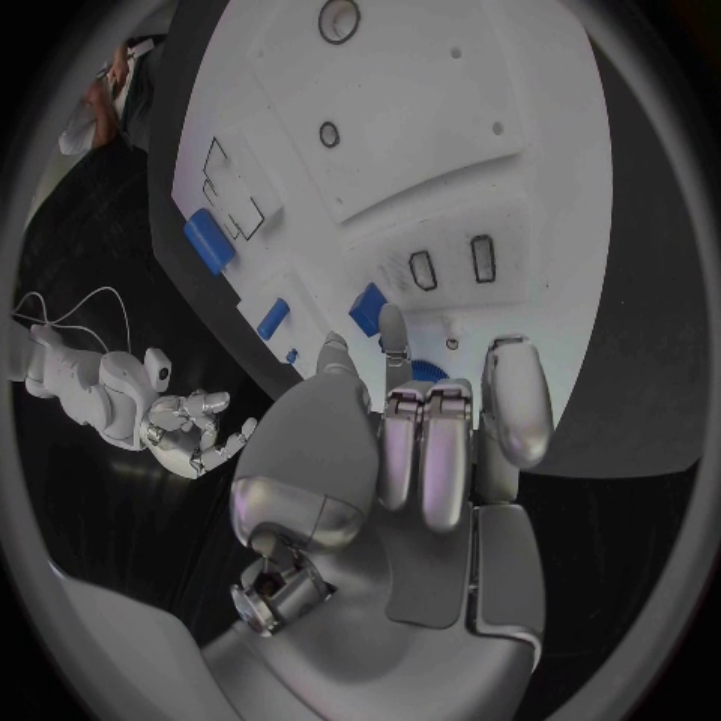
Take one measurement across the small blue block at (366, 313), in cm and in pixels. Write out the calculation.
Physical span ≈ 2.6 cm
Endpoints: (356, 322), (385, 298)
Apparent span = √((385 − 356)² + (322 − 298)²) = 38 px
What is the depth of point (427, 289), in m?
0.124
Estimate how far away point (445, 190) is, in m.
0.086
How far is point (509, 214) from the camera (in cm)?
7.5
